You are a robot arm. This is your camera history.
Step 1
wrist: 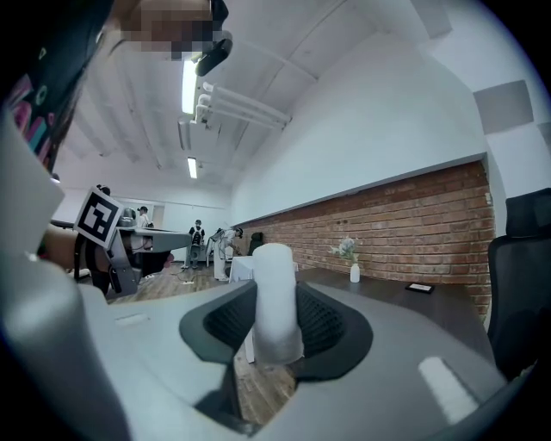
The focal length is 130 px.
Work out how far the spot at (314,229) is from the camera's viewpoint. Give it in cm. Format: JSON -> {"value_cm": 132}
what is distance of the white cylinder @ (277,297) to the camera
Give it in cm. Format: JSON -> {"value_cm": 10}
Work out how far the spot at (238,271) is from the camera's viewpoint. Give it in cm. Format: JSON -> {"value_cm": 148}
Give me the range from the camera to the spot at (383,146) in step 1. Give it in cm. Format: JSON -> {"value_cm": 64}
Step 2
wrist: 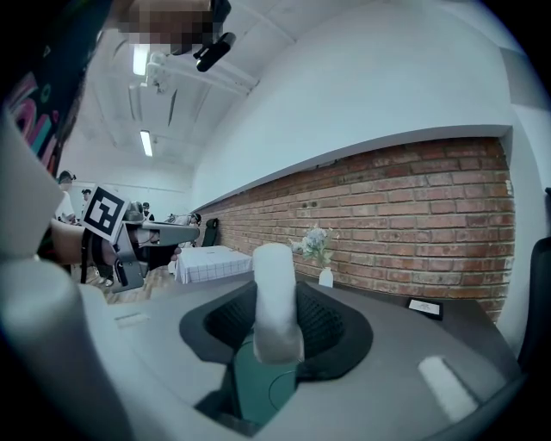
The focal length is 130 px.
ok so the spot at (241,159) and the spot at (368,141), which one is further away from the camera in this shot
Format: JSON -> {"value": "spot at (241,159)"}
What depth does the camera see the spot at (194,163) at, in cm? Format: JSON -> {"value_cm": 369}
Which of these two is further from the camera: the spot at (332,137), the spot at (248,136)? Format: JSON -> {"value": "spot at (248,136)"}
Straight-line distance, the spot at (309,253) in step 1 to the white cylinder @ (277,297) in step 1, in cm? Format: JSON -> {"value_cm": 133}
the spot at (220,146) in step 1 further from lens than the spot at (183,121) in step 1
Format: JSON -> {"value": true}
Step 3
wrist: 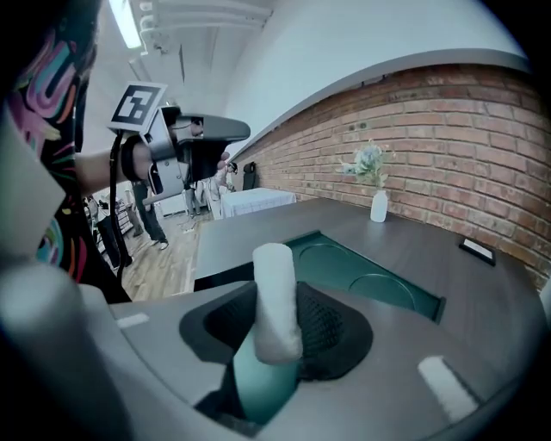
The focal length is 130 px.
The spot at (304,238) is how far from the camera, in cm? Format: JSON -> {"value_cm": 25}
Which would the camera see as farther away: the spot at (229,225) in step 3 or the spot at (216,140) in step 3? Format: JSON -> {"value": "spot at (229,225) in step 3"}
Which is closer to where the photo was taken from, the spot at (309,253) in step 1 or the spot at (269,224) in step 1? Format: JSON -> {"value": "spot at (309,253) in step 1"}
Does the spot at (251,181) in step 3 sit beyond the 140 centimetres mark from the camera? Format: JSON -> {"value": true}
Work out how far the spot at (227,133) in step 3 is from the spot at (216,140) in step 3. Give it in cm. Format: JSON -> {"value_cm": 2}
